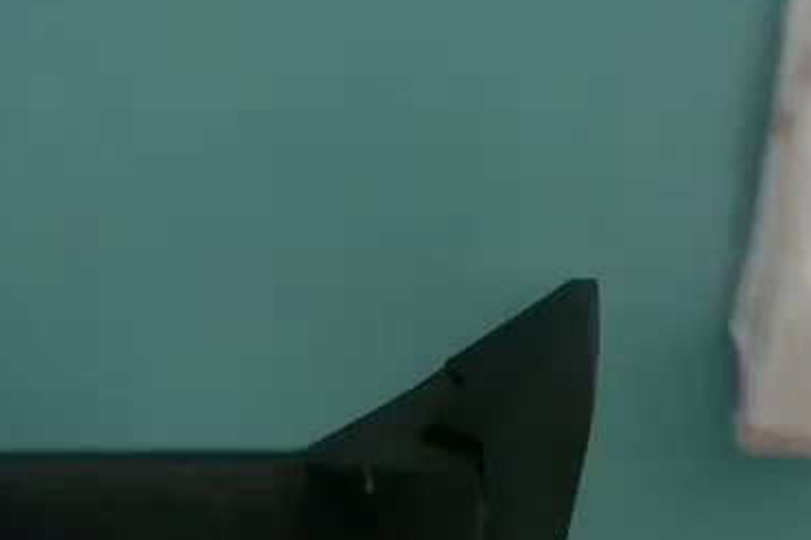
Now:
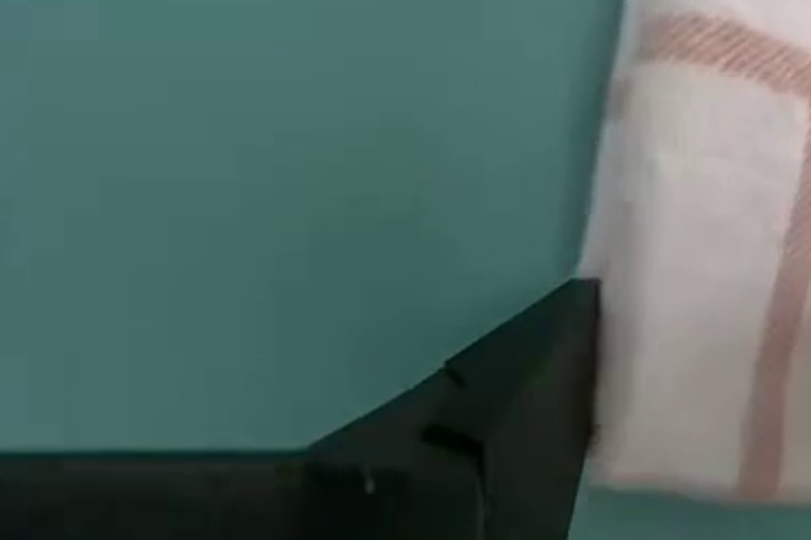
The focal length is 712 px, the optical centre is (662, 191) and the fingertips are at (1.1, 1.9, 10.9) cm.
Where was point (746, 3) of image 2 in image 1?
out of view
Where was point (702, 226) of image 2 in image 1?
out of view
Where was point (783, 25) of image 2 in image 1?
out of view
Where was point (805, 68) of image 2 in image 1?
out of view
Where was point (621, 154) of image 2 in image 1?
[783, 169]
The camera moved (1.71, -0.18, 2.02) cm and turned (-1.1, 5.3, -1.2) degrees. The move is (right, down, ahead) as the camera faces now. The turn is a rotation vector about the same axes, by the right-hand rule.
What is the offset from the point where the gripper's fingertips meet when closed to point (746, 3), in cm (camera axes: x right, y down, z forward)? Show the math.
Same point in image 1: out of view, so can't triangulate
Depth by eye ≈ 11.7 cm
Right of the camera = (x - centre x) × depth / focal length = (746 - 662) × 11.7 / 712 = 1.4 cm
Down from the camera = (y - centre y) × depth / focal length = (3 - 191) × 11.7 / 712 = -3.1 cm
From the fingertips = (right, down, depth) - fingertips = (1.4, -3.1, 11.7) - (1.1, 1.9, 10.9) = (0.3, -5.0, 0.8) cm
Would the fingertips close on that exact spot? no
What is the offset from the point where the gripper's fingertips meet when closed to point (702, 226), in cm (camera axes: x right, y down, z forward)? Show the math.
Same point in image 1: out of view, so can't triangulate
Depth by eye ≈ 11.3 cm
Right of the camera = (x - centre x) × depth / focal length = (702 - 662) × 11.3 / 712 = 0.6 cm
Down from the camera = (y - centre y) × depth / focal length = (226 - 191) × 11.3 / 712 = 0.6 cm
From the fingertips = (right, down, depth) - fingertips = (0.6, 0.6, 11.3) - (1.1, 1.9, 10.9) = (-0.5, -1.3, 0.4) cm
Would the fingertips close on that exact spot? maybe
